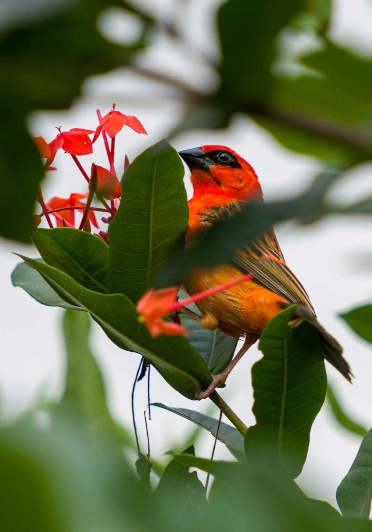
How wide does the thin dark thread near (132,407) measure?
0.1 cm

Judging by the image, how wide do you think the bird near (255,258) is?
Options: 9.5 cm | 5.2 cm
5.2 cm

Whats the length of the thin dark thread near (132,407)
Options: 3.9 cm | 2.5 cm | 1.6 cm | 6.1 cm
3.9 cm

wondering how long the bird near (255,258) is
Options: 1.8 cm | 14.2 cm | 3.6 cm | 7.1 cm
14.2 cm

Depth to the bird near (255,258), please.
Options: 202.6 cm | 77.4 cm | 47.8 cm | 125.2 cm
47.8 cm

